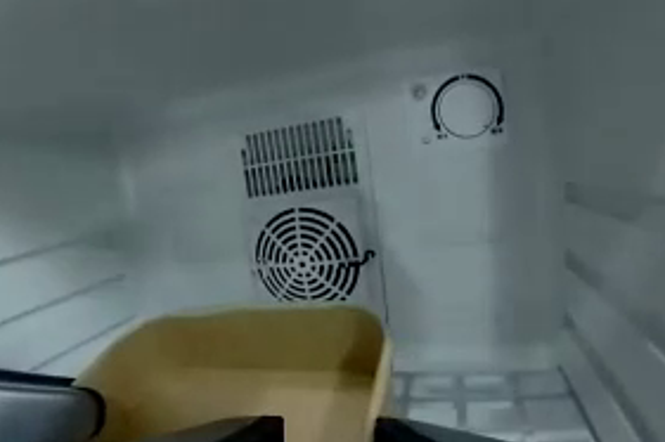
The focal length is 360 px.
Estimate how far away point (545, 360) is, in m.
0.220
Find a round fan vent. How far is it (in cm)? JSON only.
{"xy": [306, 251], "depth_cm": 25.3}
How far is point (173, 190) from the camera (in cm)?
29.0
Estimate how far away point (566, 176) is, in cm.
17.7
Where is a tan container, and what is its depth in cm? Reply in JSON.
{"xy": [315, 369], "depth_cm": 15.8}
